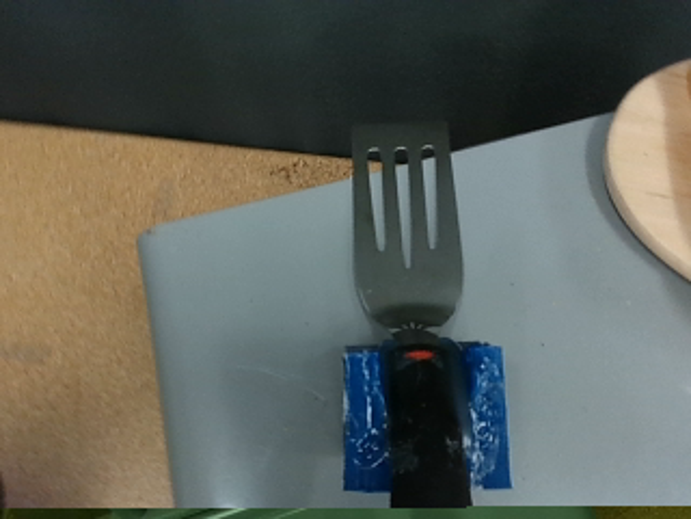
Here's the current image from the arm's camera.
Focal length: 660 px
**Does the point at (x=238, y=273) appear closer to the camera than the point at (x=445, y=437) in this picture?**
no

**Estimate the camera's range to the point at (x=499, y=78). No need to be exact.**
about 46 cm

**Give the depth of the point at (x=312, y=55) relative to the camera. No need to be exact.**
about 46 cm

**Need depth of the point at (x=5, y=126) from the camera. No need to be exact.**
about 58 cm

